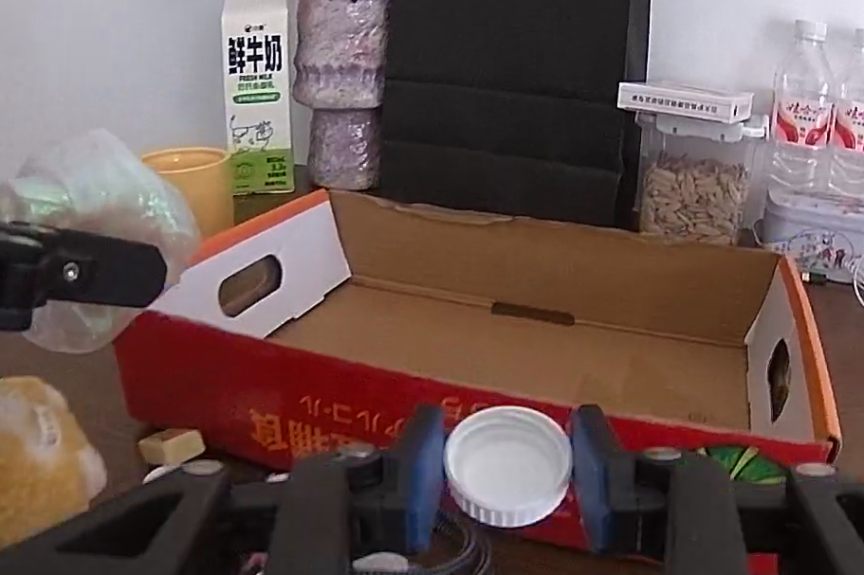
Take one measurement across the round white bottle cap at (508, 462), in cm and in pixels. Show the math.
True size ~ 2.3 cm
Edge pixels: (508, 406), (508, 527)
Apparent size = 527 - 406 = 121 px
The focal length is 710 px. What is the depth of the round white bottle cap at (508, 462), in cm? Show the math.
Distance = focal length * true size / apparent size = 710 * 2.3 / 121 = 13.5 cm
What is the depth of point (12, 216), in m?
0.16
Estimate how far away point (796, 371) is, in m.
0.31
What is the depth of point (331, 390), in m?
0.27
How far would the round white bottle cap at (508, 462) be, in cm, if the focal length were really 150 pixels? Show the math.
Distance = focal length * true size / apparent size = 150 * 2.3 / 121 = 2.9 cm
